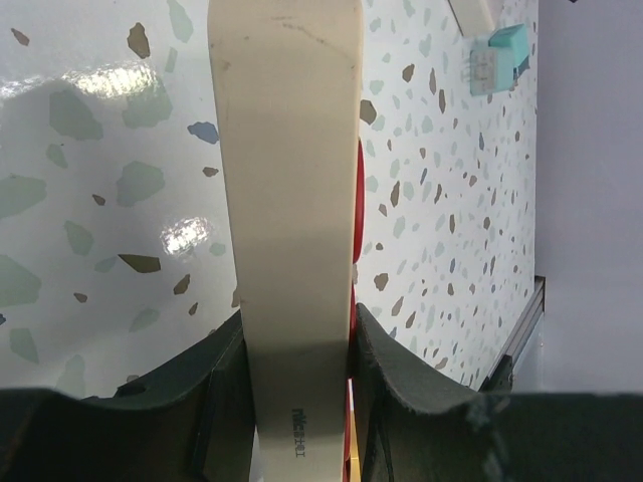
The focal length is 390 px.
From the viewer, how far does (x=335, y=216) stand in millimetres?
85

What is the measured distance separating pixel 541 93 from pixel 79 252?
0.62 m

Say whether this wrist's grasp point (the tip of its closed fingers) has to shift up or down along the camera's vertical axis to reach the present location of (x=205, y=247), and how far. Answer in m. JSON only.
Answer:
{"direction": "up", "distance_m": 0.023}

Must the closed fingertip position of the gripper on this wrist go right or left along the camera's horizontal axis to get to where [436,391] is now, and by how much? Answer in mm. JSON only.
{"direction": "right", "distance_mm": 28}

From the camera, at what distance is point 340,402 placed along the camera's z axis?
0.12 m

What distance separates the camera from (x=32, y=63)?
0.422 feet

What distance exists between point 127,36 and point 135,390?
0.14m

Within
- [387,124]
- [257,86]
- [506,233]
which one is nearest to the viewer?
[257,86]

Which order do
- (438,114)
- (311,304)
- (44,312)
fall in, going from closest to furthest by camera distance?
(311,304) < (44,312) < (438,114)

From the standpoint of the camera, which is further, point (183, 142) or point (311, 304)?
point (183, 142)

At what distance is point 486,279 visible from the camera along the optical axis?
49.4 cm

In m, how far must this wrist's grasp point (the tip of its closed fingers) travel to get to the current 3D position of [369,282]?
0.15

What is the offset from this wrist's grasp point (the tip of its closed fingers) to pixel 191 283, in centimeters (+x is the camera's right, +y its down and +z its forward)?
(-5.6, -0.6, 3.6)

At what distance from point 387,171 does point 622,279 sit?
0.56 metres

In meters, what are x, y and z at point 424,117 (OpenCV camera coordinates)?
(0.080, -0.105, 0.324)

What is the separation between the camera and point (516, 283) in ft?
1.97

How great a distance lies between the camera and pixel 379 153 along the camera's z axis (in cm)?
28.3

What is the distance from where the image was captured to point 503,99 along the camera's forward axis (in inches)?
17.88

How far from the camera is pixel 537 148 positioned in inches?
23.86

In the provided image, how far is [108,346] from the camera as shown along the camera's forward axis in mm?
159

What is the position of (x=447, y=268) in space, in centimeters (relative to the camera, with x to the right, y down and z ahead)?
(12.2, 2.5, 40.0)

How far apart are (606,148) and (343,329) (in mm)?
620

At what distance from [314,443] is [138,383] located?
7.0cm

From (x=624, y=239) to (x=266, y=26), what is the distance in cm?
70.4

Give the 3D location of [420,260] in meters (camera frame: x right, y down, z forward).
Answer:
(0.083, 0.015, 0.354)

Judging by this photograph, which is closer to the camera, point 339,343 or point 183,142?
point 339,343

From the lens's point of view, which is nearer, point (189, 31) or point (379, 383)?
point (379, 383)
